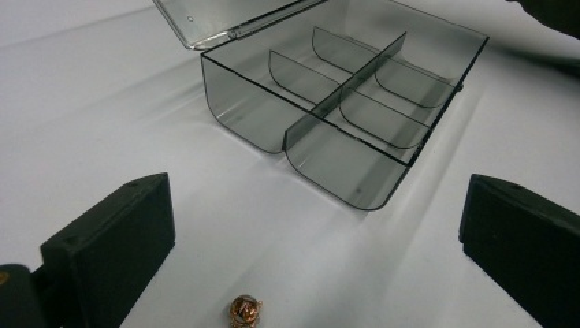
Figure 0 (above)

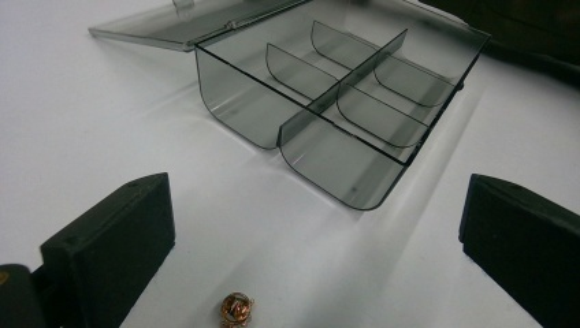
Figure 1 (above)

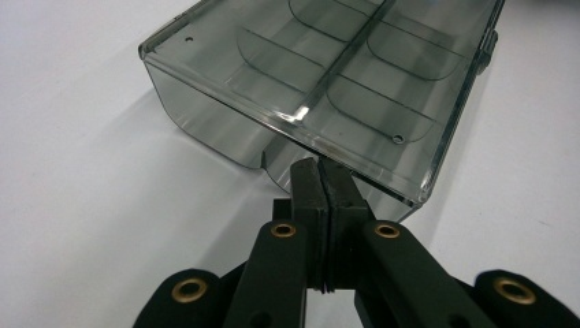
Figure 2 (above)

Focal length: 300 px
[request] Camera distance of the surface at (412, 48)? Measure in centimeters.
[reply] Close to 18.3 cm.
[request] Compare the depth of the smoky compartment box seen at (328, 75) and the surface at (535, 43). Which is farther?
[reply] The surface at (535, 43) is the farther one.
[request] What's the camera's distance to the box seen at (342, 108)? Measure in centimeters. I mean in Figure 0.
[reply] About 19.7 cm.
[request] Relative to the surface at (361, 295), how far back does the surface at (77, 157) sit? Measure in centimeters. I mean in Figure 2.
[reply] Around 7.4 cm deeper.
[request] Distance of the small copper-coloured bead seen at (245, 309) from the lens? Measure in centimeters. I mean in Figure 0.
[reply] 11.8 cm.
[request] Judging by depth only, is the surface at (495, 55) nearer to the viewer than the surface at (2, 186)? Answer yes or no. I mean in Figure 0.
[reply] no
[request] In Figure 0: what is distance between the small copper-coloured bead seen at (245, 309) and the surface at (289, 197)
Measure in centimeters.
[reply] approx 6.2 cm
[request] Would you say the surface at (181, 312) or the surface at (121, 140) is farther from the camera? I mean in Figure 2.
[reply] That's the surface at (121, 140).
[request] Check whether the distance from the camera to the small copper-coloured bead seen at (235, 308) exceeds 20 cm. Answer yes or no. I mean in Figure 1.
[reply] no
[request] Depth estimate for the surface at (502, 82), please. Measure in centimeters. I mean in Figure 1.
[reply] The depth is 27.7 cm.
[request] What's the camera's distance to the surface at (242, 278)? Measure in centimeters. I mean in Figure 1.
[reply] That's 12.8 cm.
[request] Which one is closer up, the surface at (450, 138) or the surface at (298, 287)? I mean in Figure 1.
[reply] The surface at (298, 287) is the nearer one.
